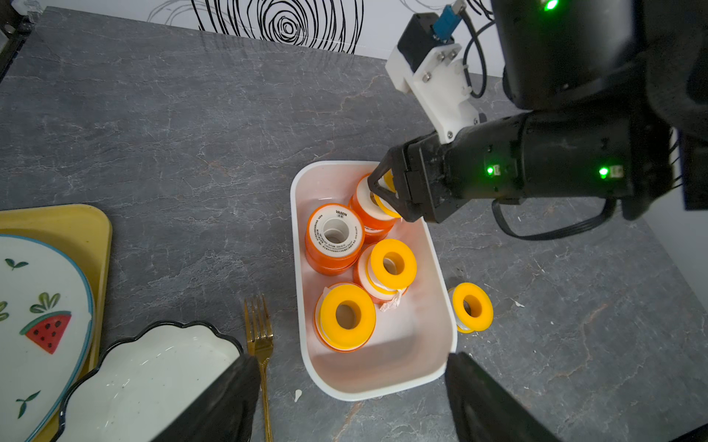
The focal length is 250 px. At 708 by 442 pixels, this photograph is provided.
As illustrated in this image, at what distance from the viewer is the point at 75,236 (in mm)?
271

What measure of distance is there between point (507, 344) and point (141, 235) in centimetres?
48.6

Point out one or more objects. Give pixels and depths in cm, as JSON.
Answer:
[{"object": "worktop", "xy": [191, 154], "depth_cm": 34.9}, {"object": "storage box", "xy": [382, 389], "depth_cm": 22.3}, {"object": "loose roll", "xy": [483, 305], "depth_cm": 32.7}]

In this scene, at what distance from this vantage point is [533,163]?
0.505 ft

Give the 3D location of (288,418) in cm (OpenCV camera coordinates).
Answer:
(-6.5, 18.6, 25.1)

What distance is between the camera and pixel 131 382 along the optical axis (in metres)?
0.23

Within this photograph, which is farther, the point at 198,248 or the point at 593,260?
the point at 593,260

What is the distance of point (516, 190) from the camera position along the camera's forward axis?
0.17 m

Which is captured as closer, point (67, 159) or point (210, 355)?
point (210, 355)

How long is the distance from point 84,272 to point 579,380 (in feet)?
2.04

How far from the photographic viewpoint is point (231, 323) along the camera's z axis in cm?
27.5

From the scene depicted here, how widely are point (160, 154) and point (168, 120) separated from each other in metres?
0.06

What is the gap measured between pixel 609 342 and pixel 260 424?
50.3cm

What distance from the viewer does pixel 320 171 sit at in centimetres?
31.8

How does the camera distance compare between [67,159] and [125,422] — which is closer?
[125,422]

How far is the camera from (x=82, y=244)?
0.27 metres

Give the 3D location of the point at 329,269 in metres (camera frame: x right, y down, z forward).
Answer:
(-0.026, 0.052, 0.299)

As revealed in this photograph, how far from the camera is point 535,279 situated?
1.298ft
